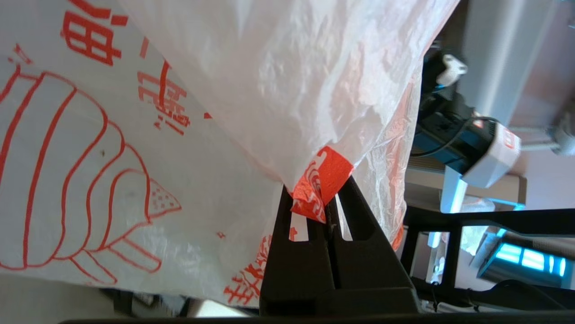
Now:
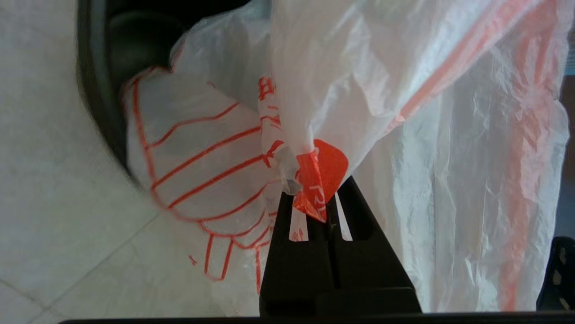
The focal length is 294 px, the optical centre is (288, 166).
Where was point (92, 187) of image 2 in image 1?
out of view
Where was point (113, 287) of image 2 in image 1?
out of view
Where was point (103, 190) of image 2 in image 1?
out of view
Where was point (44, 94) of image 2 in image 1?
out of view
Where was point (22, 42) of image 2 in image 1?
out of view
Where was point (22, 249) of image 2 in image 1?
out of view
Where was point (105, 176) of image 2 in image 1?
out of view
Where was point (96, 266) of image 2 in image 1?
out of view
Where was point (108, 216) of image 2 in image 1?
out of view
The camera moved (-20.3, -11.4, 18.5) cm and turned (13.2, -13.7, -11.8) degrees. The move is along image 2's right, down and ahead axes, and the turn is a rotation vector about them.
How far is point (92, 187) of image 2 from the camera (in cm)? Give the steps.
Same point in image 1: out of view, so can't triangulate
Depth: about 39.1 cm
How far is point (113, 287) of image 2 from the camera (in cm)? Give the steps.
Same point in image 1: out of view, so can't triangulate
Depth: about 43.3 cm
